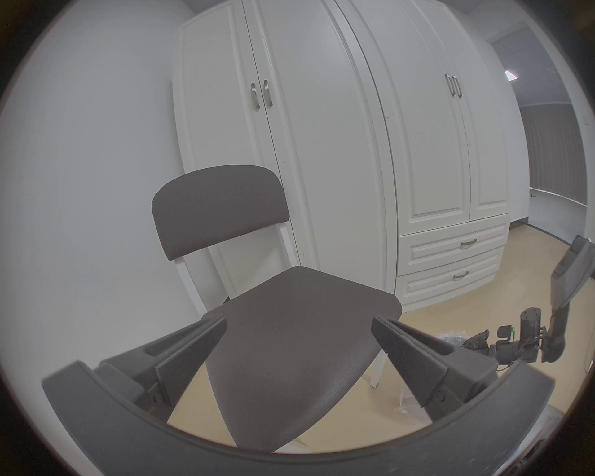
Distance between pixel x=287, y=182 and pixel x=428, y=176 please
Give it in centimeters. Answer in a sentence. -> The distance is about 53.1 centimetres.
Roughly how much farther back than pixel x=287, y=182 is pixel x=259, y=261, in centimeters? Answer in a sentence. -> I'd say 10.7 centimetres.
Need depth of pixel x=428, y=176 from the camera. Give it in centimeters. Answer in a sentence. -> Its depth is about 47.6 centimetres.
What distance separates pixel x=266, y=273 from the camera, in centimeters? Tell me briefly. -> Estimated at 66.6 centimetres.
From where this photo was taken, how far away is pixel x=354, y=241, in centimeters? Tell me briefly. -> 59.2 centimetres from the camera.
Estimate the real-world distance between pixel x=354, y=241 and pixel x=275, y=114. Give it in centimeters. Tell me briefly. -> About 54.2 centimetres.
So how far away from us is pixel x=321, y=207 in this picture, in centimeters? Tell me briefly. -> About 56.3 centimetres.
How far away from the viewer does pixel x=275, y=114 sit, in centimeters? Tell me briefly. -> Looks like 46.6 centimetres.
